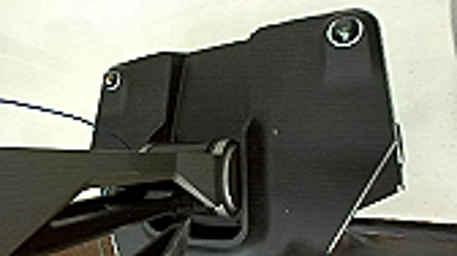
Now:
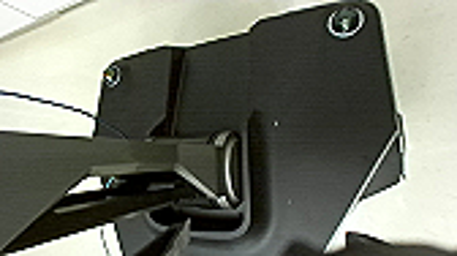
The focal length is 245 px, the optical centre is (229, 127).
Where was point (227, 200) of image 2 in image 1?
[224, 208]
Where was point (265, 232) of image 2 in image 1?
[262, 241]
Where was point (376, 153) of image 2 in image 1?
[375, 163]
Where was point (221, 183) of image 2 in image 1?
[219, 191]
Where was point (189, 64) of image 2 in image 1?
[189, 69]
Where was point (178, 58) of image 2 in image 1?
[178, 64]
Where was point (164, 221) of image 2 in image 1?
[162, 228]
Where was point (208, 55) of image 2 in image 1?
[208, 62]
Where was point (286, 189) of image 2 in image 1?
[285, 197]
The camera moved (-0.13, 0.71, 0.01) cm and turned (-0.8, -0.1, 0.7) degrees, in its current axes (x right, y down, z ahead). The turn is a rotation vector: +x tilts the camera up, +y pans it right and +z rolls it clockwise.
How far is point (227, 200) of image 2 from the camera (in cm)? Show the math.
In image 1: (224, 208)
Lens distortion: small
With the camera's turn undone = (224, 208) rotated by (0.8, 0.1, -0.7) degrees = (225, 204)
Shift in y = 204 - 200 = 4 px, too small to triangulate
Depth ≈ 35.9 cm
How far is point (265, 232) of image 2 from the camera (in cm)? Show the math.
In image 1: (262, 241)
Lens distortion: small
With the camera's turn undone = (262, 241) rotated by (0.8, 0.1, -0.7) degrees = (264, 236)
Shift in y = 236 - 232 = 4 px, too small to triangulate
Depth ≈ 38.5 cm
